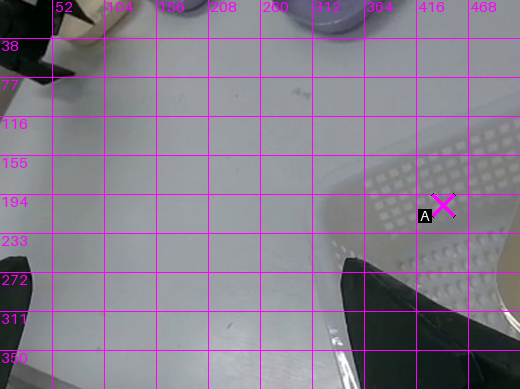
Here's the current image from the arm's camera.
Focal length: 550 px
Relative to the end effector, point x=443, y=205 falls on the right.
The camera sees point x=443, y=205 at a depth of 45 centimetres.
